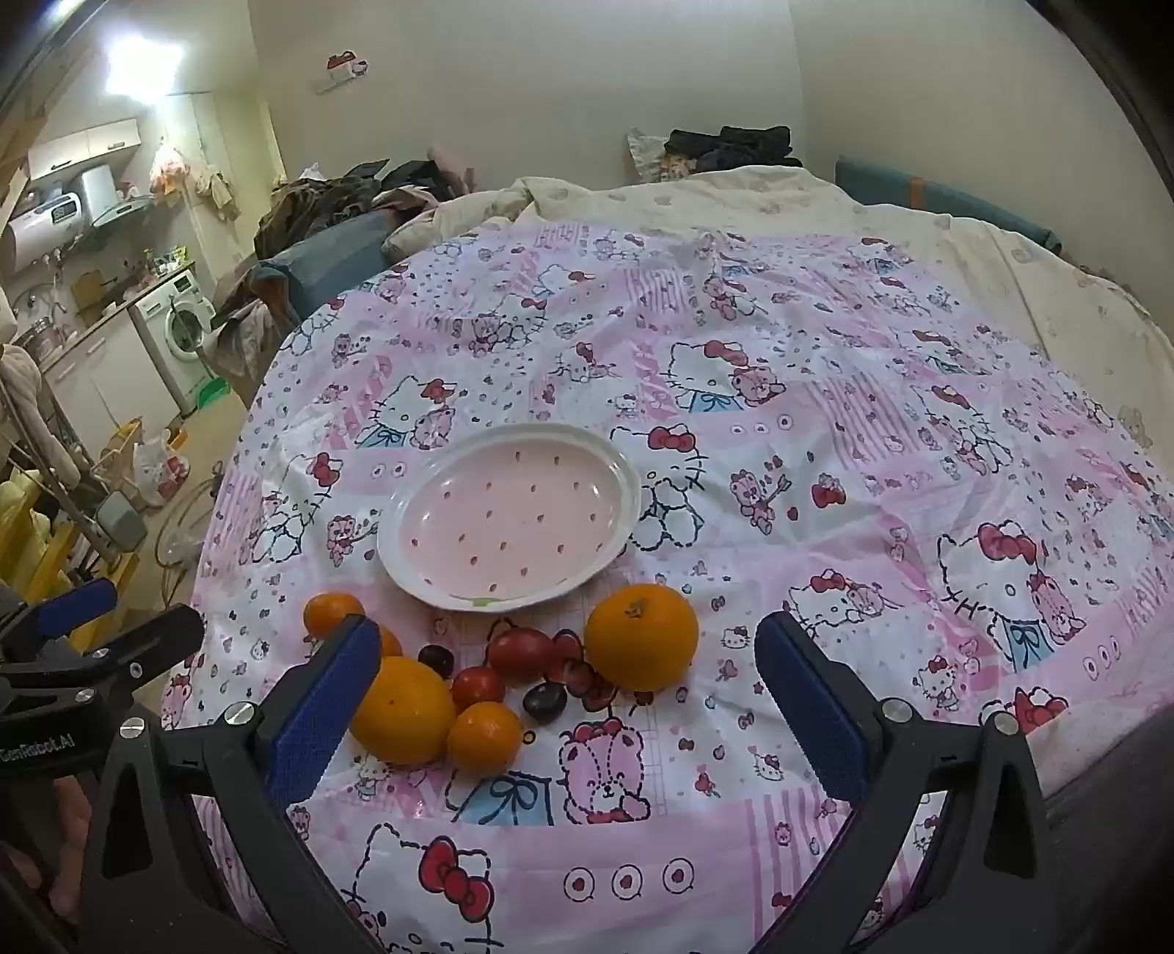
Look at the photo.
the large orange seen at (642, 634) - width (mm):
62
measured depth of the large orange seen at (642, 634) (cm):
21.8
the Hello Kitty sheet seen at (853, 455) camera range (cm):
32.3
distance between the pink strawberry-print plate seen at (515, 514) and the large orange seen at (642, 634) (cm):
16.9
